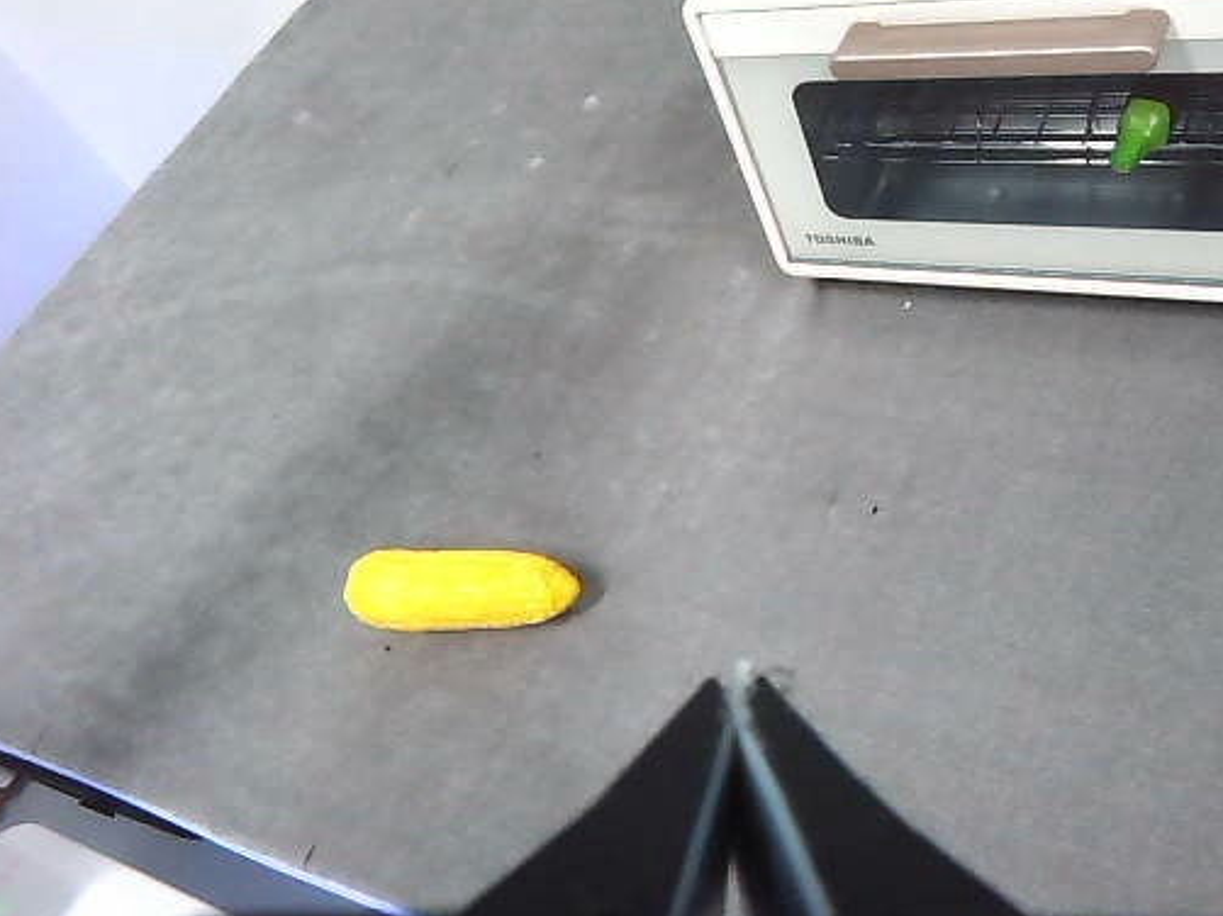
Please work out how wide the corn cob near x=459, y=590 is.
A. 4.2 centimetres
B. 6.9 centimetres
A.
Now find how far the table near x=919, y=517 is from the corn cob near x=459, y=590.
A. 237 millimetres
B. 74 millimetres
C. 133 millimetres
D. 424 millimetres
A.
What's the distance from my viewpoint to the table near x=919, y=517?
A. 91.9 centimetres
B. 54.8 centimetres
B.
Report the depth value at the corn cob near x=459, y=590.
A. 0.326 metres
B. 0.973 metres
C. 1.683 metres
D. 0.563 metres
D.
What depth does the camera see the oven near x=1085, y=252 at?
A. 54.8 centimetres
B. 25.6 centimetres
A.
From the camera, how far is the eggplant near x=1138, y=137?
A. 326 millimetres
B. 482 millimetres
B.
